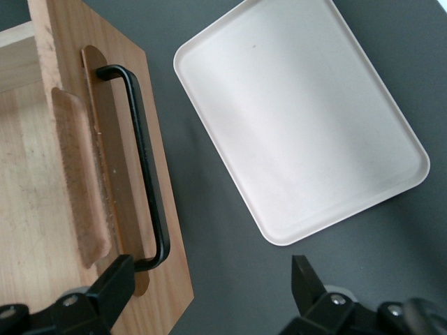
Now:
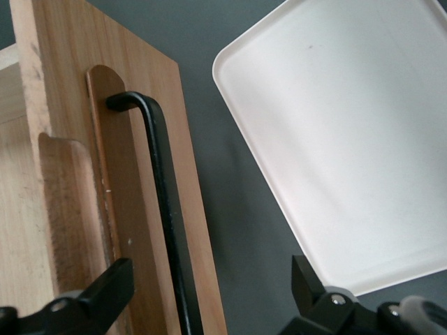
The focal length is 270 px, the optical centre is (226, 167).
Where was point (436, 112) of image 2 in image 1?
[347, 99]
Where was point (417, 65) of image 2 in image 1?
[333, 63]
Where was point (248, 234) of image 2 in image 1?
[206, 202]
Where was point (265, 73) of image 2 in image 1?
[218, 66]
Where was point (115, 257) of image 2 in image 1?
[105, 179]
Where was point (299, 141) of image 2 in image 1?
[247, 122]
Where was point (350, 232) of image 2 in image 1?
[287, 195]
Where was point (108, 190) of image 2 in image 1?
[99, 133]
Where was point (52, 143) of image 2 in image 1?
[59, 96]
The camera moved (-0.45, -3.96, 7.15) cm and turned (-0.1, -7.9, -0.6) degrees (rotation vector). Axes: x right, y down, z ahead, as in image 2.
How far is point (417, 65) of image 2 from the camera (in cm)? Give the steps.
In image 1: (333, 63)
Lens distortion: small
Corrected for the turn = (333, 63) rotated by (0.1, 7.9, 0.6) degrees = (380, 57)
Parallax in x = 380 - 417 = -37 px
Pixels from centre = 380 - 226 = 154 px
Depth = (focal length * move right - pixels from centre * move ahead) / parallax = (270 * (-0.45) - 154 * 7.15) / (-37) = (-121.5 - 1101.1) / (-37) = -1222.6 / (-37) = 33.0 cm
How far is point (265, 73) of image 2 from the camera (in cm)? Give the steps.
In image 1: (218, 66)
Lens distortion: small
Corrected for the turn = (218, 66) rotated by (0.1, 7.9, 0.6) degrees = (256, 65)
Parallax in x = 256 - 265 = -9 px, too small to triangulate
Depth by eye ~ 38.9 cm
